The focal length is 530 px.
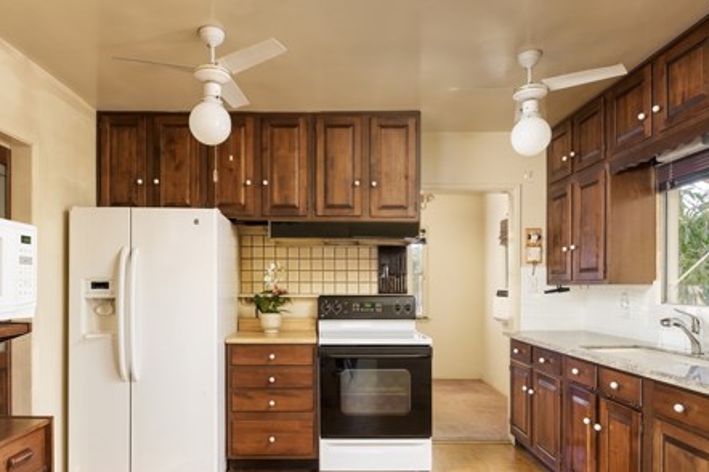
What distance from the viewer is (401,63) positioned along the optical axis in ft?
9.66

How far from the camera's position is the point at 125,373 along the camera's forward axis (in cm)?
297

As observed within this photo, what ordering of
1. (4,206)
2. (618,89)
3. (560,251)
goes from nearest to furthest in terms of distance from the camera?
(4,206) → (618,89) → (560,251)

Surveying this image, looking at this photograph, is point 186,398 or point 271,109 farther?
point 271,109

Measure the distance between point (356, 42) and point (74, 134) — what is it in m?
1.89

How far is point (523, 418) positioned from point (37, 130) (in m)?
3.64

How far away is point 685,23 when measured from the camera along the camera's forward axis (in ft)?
8.51

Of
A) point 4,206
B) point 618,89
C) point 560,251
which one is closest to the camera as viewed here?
point 4,206

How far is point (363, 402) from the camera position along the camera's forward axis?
3383 millimetres

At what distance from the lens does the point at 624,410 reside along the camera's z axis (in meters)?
2.54

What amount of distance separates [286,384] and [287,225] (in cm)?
109

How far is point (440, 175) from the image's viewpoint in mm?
4304

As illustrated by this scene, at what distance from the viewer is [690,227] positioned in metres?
3.26

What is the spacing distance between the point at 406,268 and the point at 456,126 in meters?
1.14

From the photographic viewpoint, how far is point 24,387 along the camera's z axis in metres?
2.63

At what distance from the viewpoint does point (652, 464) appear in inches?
92.5

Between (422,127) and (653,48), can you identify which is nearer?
(653,48)

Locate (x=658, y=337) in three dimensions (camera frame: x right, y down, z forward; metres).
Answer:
(1.82, 0.63, 3.33)

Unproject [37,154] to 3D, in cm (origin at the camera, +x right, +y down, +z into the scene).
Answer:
(-175, -45, 281)

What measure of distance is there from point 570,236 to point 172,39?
286cm

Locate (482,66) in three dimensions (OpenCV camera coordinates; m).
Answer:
(0.67, -0.90, 2.98)

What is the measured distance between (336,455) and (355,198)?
67.8 inches

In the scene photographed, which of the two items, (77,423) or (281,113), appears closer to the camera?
(77,423)
